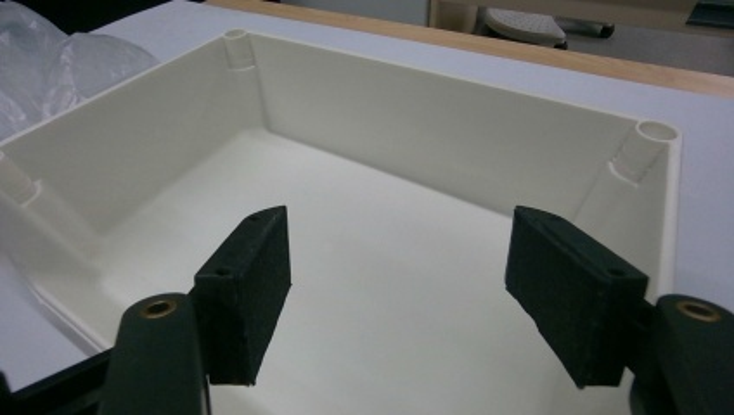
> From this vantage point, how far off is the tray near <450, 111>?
22.7 cm.
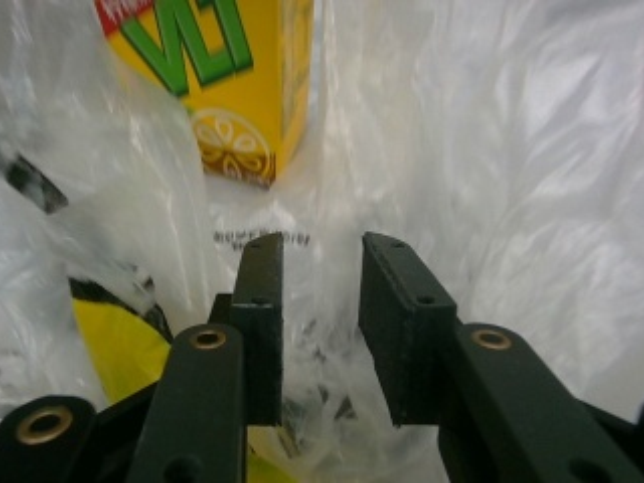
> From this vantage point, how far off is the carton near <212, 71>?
14.1 cm.
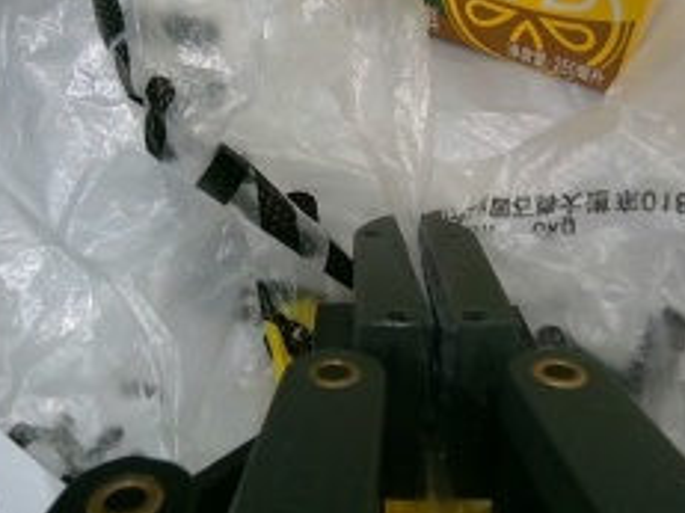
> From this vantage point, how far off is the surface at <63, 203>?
11.3 cm.
